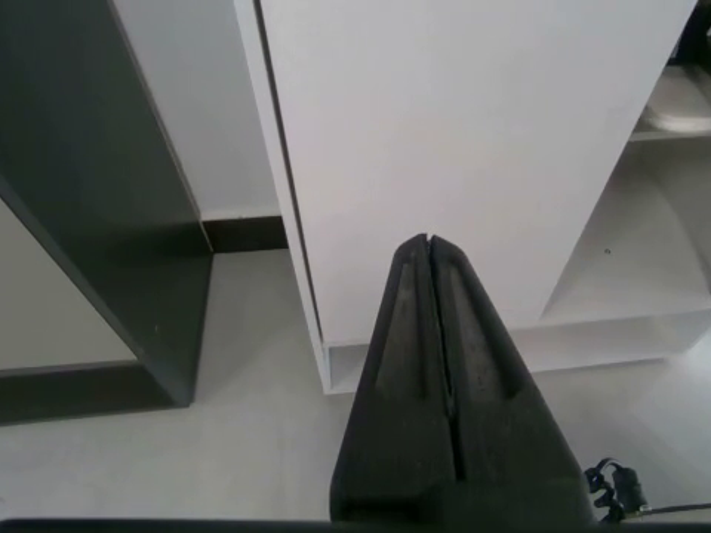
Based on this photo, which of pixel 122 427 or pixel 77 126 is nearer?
pixel 77 126

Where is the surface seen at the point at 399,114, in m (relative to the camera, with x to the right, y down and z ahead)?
(0.028, -0.095, 0.302)

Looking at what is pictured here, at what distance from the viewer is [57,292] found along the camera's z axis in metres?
0.416

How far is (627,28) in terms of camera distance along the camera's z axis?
26.6 centimetres

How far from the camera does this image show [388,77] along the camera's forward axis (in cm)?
28.1

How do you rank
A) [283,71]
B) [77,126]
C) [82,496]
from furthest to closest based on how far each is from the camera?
[82,496], [77,126], [283,71]

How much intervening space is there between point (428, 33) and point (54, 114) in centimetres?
29.6

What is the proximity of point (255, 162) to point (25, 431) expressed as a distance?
43.8 centimetres

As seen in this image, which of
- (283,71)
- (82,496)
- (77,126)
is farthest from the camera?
(82,496)

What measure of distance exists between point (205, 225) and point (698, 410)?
2.404ft

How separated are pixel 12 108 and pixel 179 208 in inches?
12.18

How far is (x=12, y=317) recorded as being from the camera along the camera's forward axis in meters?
0.437

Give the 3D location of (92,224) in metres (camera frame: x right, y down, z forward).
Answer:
(-0.224, -0.036, 0.430)

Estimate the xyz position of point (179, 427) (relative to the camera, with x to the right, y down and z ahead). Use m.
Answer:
(-0.217, 0.200, 0.613)

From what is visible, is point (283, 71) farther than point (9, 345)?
No

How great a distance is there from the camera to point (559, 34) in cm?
26.6

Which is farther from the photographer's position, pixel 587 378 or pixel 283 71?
pixel 587 378

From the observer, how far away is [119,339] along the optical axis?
1.592ft

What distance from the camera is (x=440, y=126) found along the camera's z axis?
31.1 cm

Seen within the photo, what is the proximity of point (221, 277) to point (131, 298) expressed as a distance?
0.816ft

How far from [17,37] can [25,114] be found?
5.2 cm

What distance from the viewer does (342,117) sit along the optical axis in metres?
0.301

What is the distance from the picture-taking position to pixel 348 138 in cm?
31.4
